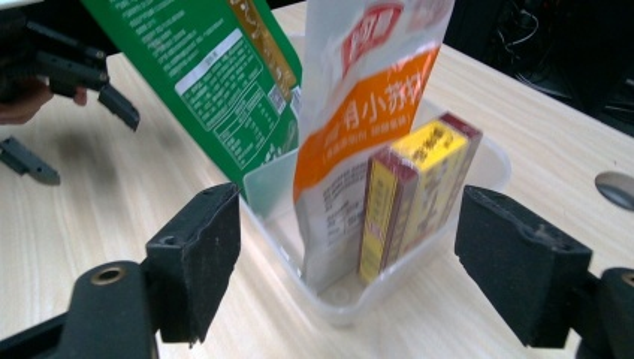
Which one's nearer, the surface at (x=150, y=68) or the surface at (x=266, y=77)? The closer one is the surface at (x=150, y=68).
Looking at this photo, would you say the surface at (x=545, y=36) is nearer to the camera than the surface at (x=491, y=157)? Return a boolean. False
Depth check: is the surface at (x=413, y=259) in front of the surface at (x=395, y=75) from the camera's point of view? Return a boolean. False
Distance of the surface at (x=248, y=180) from the lens? Somewhere near 0.230m.
How much distance lies between the surface at (x=395, y=75) and the surface at (x=545, y=36), point to point? 1.843m or so.
Checking: how far is the surface at (x=266, y=77) from the surface at (x=491, y=157)? My estimate is 0.184m.
